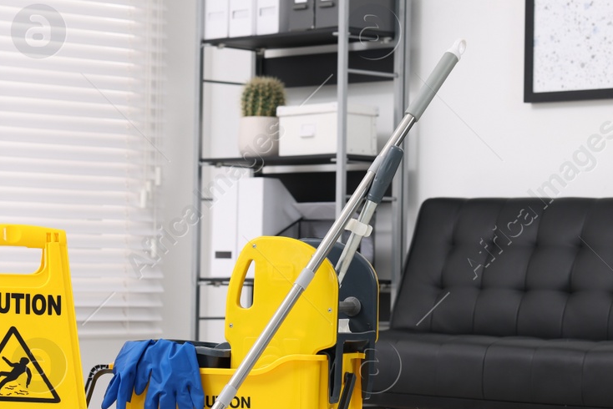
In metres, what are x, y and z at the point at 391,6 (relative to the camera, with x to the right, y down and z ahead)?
(0.27, -0.64, 4.64)

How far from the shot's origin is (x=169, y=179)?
527cm

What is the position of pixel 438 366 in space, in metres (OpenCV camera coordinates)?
(0.34, 0.43, 3.80)

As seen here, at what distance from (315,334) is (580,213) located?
1.59 m

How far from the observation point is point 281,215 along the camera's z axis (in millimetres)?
4685

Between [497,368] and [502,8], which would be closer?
[497,368]

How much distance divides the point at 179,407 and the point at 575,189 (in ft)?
6.39

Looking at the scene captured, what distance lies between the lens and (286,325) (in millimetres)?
2747

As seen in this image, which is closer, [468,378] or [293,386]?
[293,386]

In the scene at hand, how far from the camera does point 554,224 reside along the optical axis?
4142 millimetres

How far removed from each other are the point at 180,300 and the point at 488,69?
58.8 inches

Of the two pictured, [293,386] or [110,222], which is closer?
[293,386]

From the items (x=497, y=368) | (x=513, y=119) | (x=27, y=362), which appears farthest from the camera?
(x=513, y=119)

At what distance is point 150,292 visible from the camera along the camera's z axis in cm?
520

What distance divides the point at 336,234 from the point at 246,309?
0.36 metres

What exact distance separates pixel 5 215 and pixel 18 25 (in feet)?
2.14

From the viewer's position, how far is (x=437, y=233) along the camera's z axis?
4.34m

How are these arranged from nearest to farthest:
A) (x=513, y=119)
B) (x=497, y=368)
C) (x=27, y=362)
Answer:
(x=27, y=362), (x=497, y=368), (x=513, y=119)

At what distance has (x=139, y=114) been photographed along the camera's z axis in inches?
204

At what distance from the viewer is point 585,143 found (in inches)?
169

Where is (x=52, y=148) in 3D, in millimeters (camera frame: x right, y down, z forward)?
(-880, -195, 4911)

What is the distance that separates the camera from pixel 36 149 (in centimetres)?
486

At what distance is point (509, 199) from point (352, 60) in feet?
2.59
